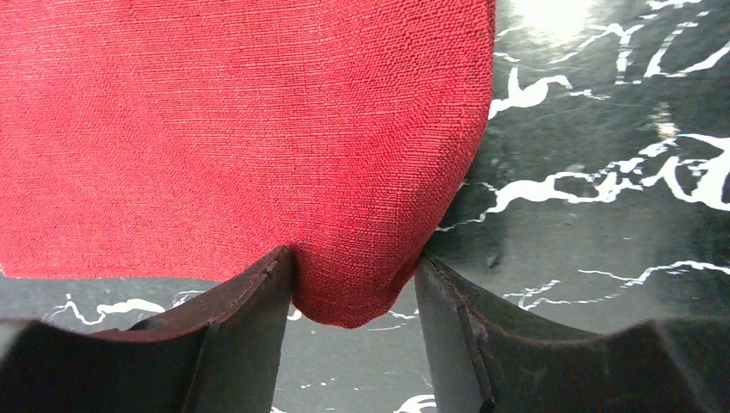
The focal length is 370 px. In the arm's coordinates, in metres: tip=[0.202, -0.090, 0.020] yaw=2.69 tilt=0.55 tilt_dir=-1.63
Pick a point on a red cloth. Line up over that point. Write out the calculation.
Red cloth: pixel (226, 129)
Where the gripper would land: (352, 254)
Offset right in the image ≈ -0.054 m
Offset up in the image ≈ 0.047 m
Image right, in the arm's axes = (cos(yaw), sin(yaw)) = (cos(2.69), sin(2.69)) = (-0.900, 0.436)
Image up, in the arm's axes = (-sin(yaw), cos(yaw)) = (-0.436, -0.900)
Move = offset right × image right + offset up × image up = -0.054 × (-0.900, 0.436) + 0.047 × (-0.436, -0.900) = (0.028, -0.066) m
Goal = tip + move = (0.202, -0.090) + (0.028, -0.066) = (0.230, -0.156) m
Length of the move = √(0.028² + (-0.066)²) = 0.072 m
Lined up before the move (within 0.02 m)? 0.072 ≥ 0.02, so no
